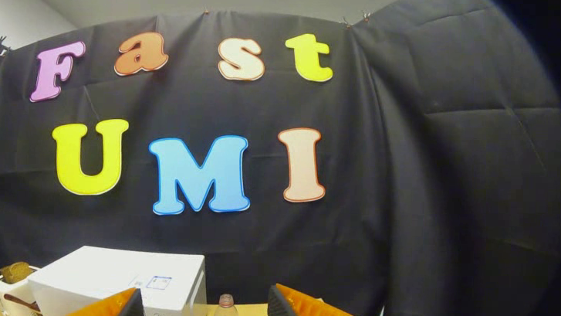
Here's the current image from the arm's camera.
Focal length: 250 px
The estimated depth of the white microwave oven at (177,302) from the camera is 35.0 cm.
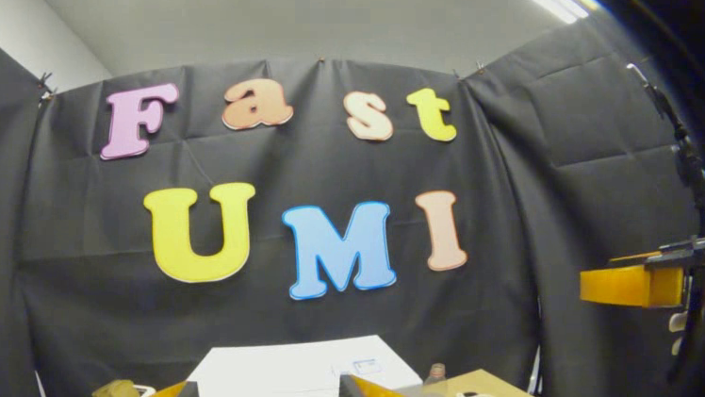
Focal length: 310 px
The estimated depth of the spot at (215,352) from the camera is 59.6 cm.
